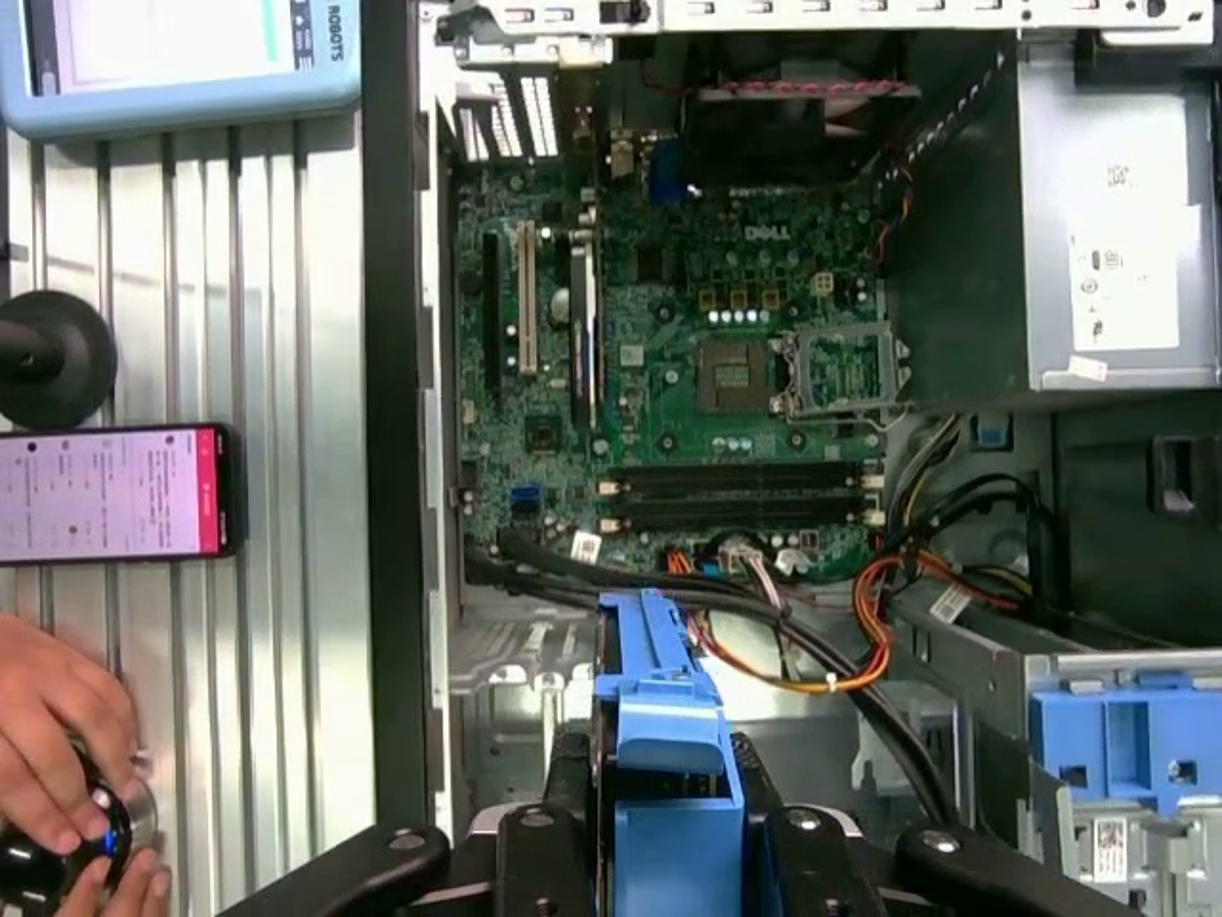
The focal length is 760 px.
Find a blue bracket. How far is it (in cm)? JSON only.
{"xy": [676, 841], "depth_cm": 12.1}
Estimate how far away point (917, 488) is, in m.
0.43
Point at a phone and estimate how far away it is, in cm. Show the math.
Position in the image: (138, 491)
Edge pixels: (117, 428), (122, 557)
Apparent size = sqrt((122 - 117)^2 + (557 - 428)^2) = 129 px
Real size: about 7.6 cm
Distance from the camera = focal length * real size / apparent size = 760 * 7.6 / 129 = 44.8 cm
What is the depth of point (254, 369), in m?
0.45
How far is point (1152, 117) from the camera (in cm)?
30.0
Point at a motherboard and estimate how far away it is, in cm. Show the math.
Position in the image: (676, 363)
Edge pixels: (461, 358), (896, 387)
Apparent size = sqrt((896 - 461)^2 + (387 - 358)^2) = 436 px
Real size: about 24.5 cm
Distance from the camera = focal length * real size / apparent size = 760 * 24.5 / 436 = 42.7 cm
